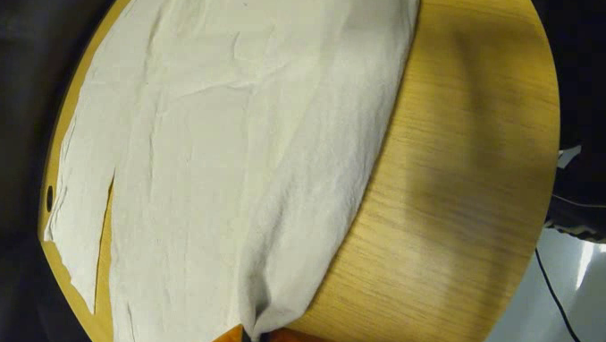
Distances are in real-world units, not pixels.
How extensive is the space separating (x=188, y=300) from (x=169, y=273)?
26mm

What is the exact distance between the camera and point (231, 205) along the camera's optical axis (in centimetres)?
14.2

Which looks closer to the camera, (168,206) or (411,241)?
(411,241)

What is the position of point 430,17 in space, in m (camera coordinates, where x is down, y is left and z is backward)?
(-0.082, -0.061, -0.105)

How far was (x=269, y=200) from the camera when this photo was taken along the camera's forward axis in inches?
4.91

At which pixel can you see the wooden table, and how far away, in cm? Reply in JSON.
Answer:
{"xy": [459, 176], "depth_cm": 9.4}

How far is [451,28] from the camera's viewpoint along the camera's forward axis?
0.10m

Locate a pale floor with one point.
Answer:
(594, 302)

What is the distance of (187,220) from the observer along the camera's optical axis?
0.16m

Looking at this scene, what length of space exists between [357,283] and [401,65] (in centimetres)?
10.3

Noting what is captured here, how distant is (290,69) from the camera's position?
0.449 feet

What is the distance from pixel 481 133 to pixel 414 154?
2.9cm

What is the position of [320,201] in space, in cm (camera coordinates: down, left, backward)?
(1.4, -0.7, -11.6)

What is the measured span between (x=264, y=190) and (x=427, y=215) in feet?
0.24

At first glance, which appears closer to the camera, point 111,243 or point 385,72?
point 385,72

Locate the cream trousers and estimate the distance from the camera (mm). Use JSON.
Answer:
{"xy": [245, 106], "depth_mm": 149}

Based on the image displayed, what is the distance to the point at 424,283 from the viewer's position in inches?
3.69

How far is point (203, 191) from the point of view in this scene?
0.15 m

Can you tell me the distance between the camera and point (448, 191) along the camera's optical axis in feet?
0.31

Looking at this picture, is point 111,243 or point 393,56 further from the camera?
point 111,243
